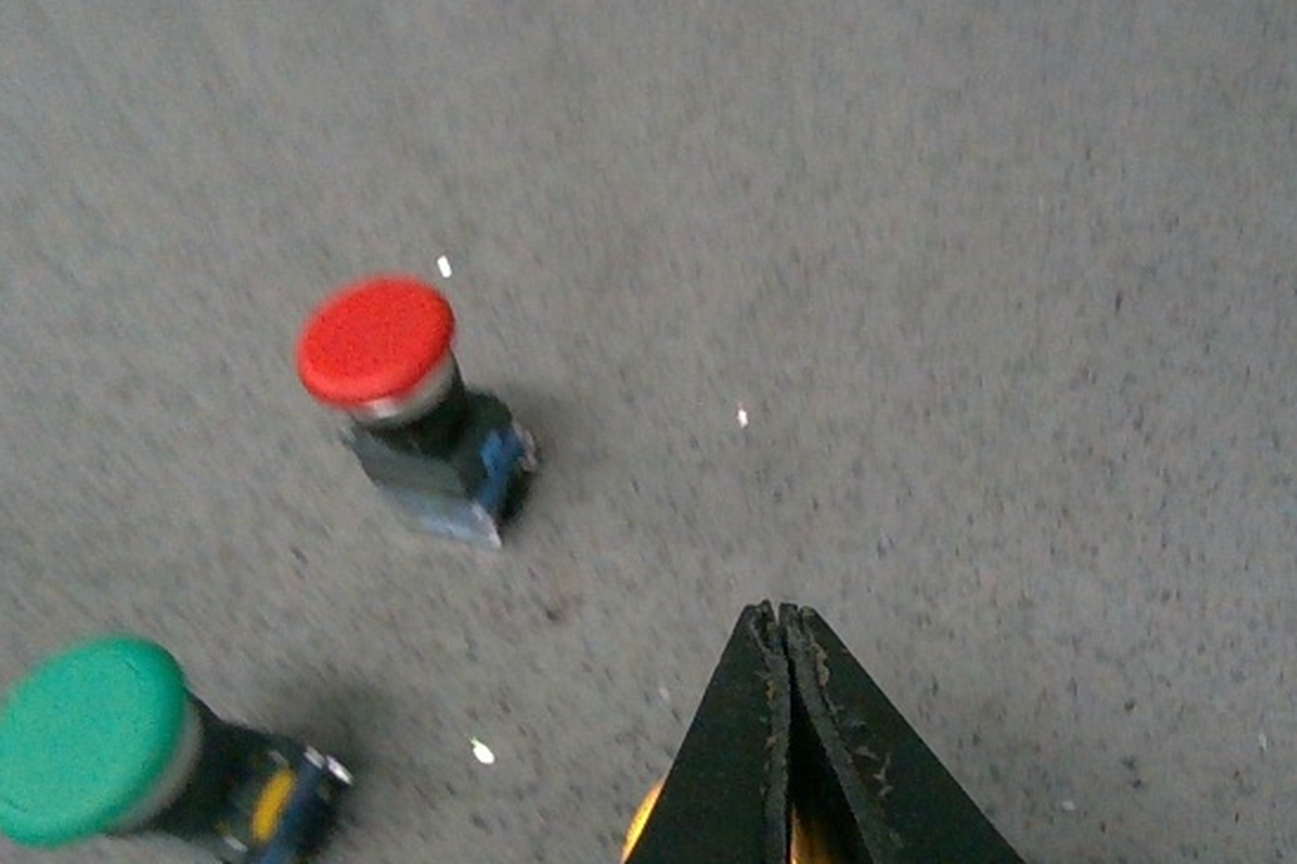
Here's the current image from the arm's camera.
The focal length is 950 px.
Q1. Which half of the photo would a careless crop have to discard to lose the red button at [379, 334], right or left?
A1. Left.

Q2. If a banner gradually covered the image from the bottom up, which of the green button at [81, 742] or the red button at [379, 334] would be hidden first?
A2. The green button.

Q3. A card covers exactly one half of the image, left or right. Which half must it be if the green button at [81, 742] is showing?
A3. Right.

